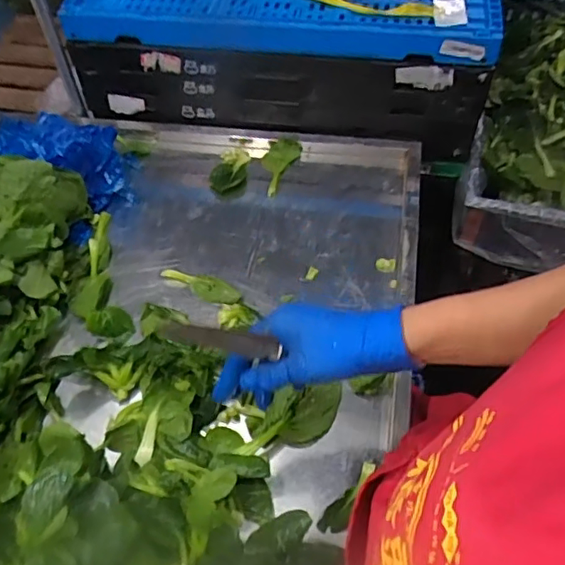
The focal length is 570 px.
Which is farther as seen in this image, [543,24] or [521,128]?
[543,24]

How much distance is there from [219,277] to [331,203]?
0.29 meters

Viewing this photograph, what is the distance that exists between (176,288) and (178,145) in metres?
0.26

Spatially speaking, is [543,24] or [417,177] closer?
[417,177]

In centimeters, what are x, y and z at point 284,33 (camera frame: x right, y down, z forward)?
(0.3, -31.3, 71.8)

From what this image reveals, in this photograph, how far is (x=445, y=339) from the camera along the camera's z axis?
0.42 m

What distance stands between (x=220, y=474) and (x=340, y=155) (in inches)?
18.98

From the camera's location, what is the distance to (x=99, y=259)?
731 mm

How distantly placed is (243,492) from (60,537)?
17.3 cm

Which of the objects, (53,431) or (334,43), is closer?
(53,431)

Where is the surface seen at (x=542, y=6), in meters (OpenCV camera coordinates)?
(0.464, -0.492, 1.030)

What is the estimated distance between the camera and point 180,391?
61.8 centimetres

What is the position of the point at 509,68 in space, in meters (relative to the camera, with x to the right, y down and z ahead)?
(0.357, -0.337, 0.909)

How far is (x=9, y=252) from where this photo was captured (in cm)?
65.9

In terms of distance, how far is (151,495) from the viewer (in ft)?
1.76

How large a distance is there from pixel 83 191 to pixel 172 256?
0.475 feet

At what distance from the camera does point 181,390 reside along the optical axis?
618mm

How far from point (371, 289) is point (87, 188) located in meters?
0.40

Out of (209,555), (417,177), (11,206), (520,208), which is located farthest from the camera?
(417,177)

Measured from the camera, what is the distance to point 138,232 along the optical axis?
0.78 metres

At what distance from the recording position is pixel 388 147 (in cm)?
81.4

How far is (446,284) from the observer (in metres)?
0.89

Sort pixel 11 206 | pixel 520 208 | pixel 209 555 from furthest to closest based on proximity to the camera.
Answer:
1. pixel 520 208
2. pixel 11 206
3. pixel 209 555
